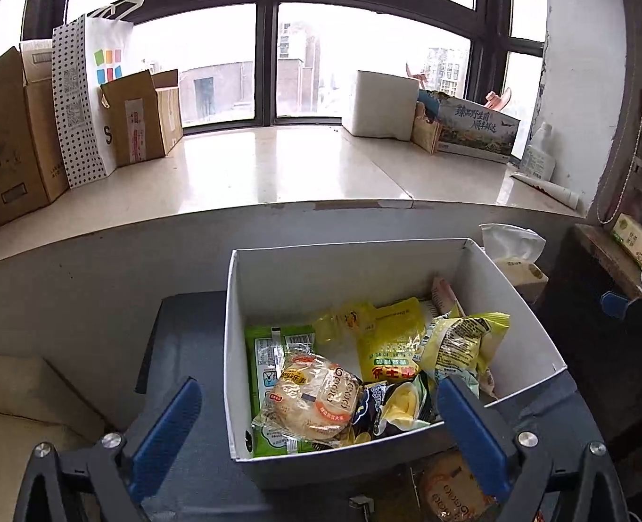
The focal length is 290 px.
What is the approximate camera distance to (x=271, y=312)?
0.339 metres

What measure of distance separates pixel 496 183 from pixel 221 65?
78.7cm

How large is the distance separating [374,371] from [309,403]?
91mm

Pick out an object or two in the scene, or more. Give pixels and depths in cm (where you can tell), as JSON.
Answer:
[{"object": "rice cracker pack", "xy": [312, 402], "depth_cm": 22.8}, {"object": "dotted paper bag", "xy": [86, 100]}, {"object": "white open box", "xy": [529, 327], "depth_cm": 23.6}, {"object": "dark grey table", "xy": [194, 501], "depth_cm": 17.9}, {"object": "green pack", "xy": [263, 360], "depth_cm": 28.2}, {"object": "pale window ledge", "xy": [279, 171]}]

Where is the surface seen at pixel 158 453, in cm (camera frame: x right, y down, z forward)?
(-5.0, 5.6, 6.2)

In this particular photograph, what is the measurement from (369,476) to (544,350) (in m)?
0.210

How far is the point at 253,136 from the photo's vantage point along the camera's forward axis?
66.3 cm

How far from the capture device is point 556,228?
1.621 ft

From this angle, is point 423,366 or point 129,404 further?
point 129,404

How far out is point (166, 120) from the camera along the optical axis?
0.554m

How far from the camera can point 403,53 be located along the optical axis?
74.0cm

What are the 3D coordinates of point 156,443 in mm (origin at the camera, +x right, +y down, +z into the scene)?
(-49, 52, 63)

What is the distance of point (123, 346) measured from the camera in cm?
43.1

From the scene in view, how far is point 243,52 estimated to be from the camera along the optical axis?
660 mm

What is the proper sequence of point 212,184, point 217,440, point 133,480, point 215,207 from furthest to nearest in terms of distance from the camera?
point 212,184 > point 215,207 > point 217,440 > point 133,480

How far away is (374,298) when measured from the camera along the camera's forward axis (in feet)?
1.177

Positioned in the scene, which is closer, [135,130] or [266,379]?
[266,379]

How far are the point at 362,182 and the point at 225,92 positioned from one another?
0.599m
